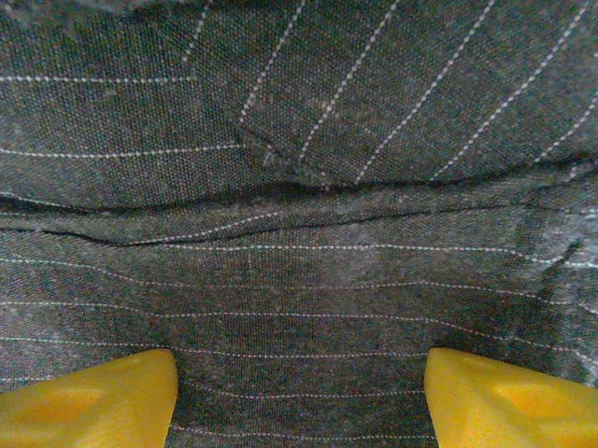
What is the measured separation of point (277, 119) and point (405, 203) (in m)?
0.031

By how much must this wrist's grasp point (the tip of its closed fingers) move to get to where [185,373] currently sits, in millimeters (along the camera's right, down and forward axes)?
(-30, 2, 1)

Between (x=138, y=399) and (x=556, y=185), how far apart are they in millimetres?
96

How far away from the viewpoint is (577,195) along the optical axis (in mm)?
75

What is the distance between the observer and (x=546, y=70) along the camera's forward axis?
0.068 m

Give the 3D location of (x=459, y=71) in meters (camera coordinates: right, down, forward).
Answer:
(0.031, -0.030, 0.070)

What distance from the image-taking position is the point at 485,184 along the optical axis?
75 mm

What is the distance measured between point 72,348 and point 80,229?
1.34 inches

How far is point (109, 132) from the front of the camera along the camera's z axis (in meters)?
0.073

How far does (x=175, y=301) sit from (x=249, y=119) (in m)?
0.045

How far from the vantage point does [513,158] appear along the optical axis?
0.074m

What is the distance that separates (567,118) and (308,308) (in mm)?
66

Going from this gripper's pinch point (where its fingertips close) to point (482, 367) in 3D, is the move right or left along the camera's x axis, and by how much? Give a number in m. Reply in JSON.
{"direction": "right", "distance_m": 0.039}

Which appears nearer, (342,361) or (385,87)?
(385,87)

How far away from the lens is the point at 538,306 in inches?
3.42

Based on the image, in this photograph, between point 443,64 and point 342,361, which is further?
point 342,361

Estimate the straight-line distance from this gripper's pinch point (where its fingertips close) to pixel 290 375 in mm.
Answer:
4

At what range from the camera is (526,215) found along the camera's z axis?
0.254ft

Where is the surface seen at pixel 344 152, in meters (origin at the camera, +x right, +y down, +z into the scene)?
(0.009, -0.015, 0.074)

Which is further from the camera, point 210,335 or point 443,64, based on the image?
point 210,335

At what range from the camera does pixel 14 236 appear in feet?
0.252

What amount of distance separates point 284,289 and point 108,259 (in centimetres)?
3.9

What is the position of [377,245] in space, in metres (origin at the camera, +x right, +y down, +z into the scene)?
(0.017, 0.004, 0.078)

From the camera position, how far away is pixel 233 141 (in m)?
0.073
